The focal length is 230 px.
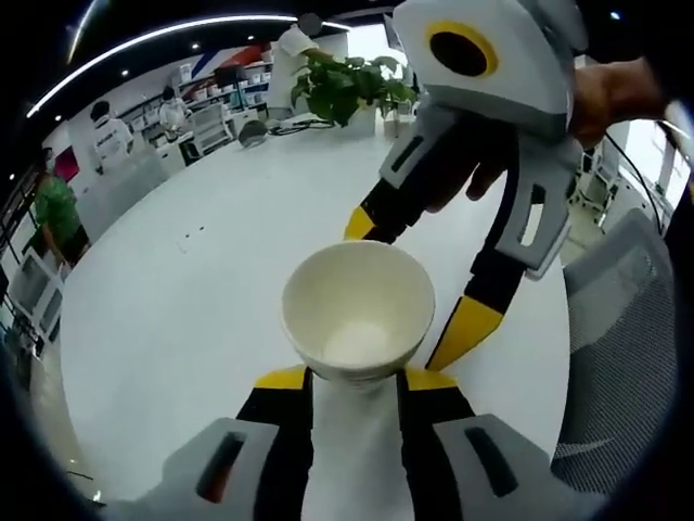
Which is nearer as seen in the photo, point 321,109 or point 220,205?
point 220,205

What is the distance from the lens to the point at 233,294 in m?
0.25

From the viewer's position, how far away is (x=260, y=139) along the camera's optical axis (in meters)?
0.73

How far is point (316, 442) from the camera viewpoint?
14.2 cm

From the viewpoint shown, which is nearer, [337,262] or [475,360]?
[337,262]

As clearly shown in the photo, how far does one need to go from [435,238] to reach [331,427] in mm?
262

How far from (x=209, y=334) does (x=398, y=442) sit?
221 mm

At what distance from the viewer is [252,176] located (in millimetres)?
506

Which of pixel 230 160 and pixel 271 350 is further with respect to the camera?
pixel 230 160

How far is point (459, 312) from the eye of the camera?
0.306ft

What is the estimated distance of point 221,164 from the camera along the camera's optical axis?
628 millimetres

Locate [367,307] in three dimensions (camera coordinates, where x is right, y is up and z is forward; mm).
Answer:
(8, -27, 127)

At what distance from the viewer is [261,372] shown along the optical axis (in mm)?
187

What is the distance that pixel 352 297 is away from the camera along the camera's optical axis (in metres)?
0.13

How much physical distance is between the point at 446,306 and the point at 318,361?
18.4 centimetres

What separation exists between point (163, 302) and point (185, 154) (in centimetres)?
266.3

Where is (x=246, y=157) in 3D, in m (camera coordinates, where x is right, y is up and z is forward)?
(-0.343, 0.329, 0.633)

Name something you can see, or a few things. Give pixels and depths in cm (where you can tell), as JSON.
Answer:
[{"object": "white paper cup", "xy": [358, 309], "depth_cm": 12.7}, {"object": "grey mesh chair", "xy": [624, 358]}, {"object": "potted plant", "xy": [348, 87], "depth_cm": 50.1}, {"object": "white round table", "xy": [184, 315], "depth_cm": 23.1}]
